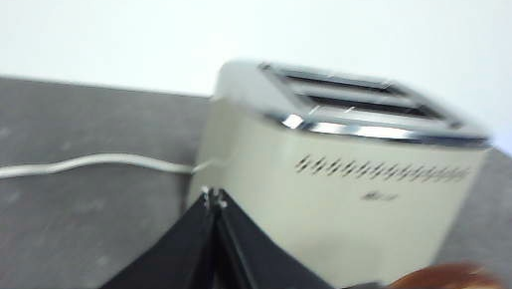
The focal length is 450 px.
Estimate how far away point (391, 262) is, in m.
0.416
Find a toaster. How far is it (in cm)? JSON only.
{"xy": [351, 167], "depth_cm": 35.2}
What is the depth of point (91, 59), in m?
0.776
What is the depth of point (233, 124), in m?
0.369
